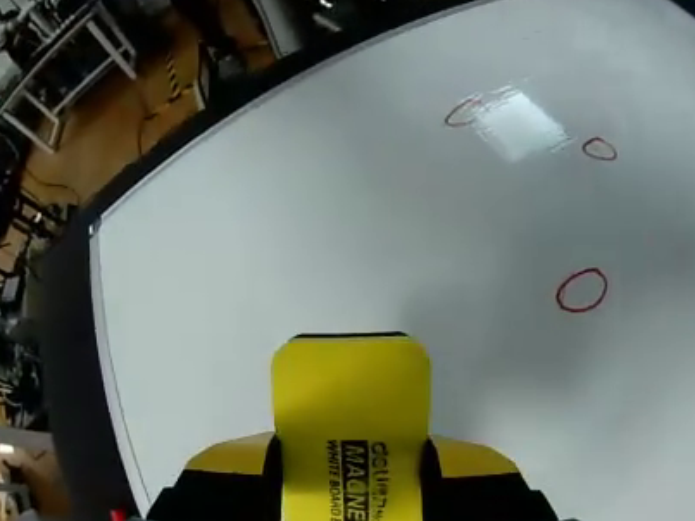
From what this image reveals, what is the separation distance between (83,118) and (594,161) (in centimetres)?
359.3

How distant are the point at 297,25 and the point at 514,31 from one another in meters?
0.96

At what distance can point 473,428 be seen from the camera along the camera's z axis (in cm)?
17.9

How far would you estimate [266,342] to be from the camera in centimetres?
23.5

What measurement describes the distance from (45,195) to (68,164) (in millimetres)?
301

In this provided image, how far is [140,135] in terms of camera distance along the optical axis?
1873 mm

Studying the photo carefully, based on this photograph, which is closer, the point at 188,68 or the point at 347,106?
the point at 347,106

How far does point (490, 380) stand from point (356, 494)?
0.13 metres

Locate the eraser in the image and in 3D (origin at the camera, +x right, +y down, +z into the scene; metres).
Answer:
(347,449), at (0.000, 0.053, 0.093)

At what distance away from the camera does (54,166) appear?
226.5cm

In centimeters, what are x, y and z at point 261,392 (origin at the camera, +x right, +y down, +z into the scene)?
(-5.7, 8.5, 22.2)

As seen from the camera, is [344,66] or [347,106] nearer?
[347,106]

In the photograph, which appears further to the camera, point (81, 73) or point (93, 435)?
point (81, 73)

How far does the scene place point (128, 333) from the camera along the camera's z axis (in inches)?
10.76

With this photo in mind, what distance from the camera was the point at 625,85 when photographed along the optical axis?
0.24 metres

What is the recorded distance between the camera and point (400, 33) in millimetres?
333

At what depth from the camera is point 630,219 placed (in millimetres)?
196

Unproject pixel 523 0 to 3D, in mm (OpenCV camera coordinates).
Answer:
(210, -320, 320)
